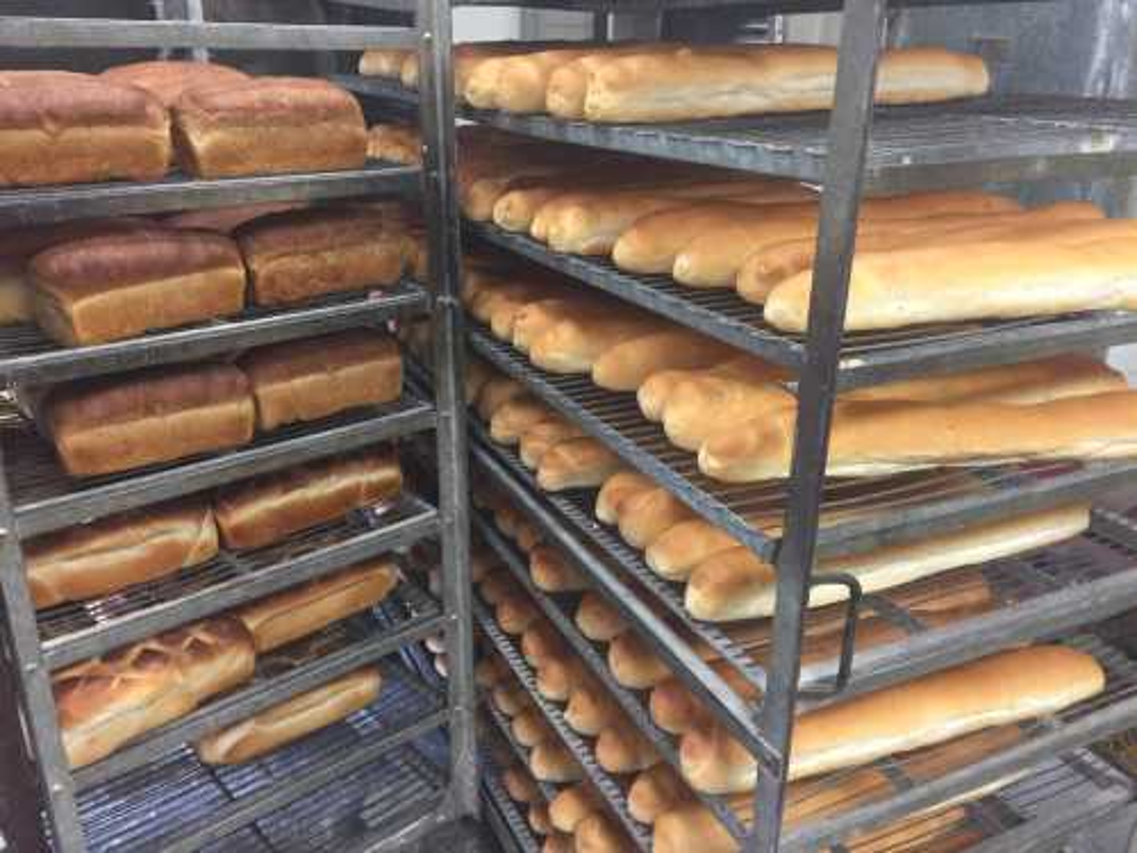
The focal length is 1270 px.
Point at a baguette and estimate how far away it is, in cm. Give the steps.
Location: (908, 715)
Opposite edges: (685, 774), (1099, 665)
Apparent size = √((1099 - 685)² + (774 - 665)²) = 428 px
Physical size ≈ 44.4 cm
Distance = focal length × physical size / apparent size = 1270 × 44.4 / 428 = 131.7 cm
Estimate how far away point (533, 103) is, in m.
1.493
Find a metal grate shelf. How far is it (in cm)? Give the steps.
Location: (228, 581)
Opposite edges: (42, 640), (433, 512)
Apparent size = √((433 - 42)² + (640 - 512)²) = 411 px
Physical size ≈ 49.8 cm
Distance = focal length × physical size / apparent size = 1270 × 49.8 / 411 = 153.9 cm
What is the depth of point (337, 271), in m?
1.580
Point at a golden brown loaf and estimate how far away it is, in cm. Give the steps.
Location: (760, 83)
Opposite edges: (551, 105), (983, 69)
Apparent size = √((983 - 551)² + (105 - 69)²) = 433 px
Physical size ≈ 46.3 cm
Distance = focal length × physical size / apparent size = 1270 × 46.3 / 433 = 135.8 cm
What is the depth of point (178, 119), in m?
1.461
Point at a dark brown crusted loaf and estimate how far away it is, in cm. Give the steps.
Location: (151, 417)
Opposite edges: (51, 433), (251, 401)
Apparent size = √((251 - 51)² + (433 - 401)²) = 203 px
Physical size ≈ 23.3 cm
Distance = focal length × physical size / apparent size = 1270 × 23.3 / 203 = 145.8 cm
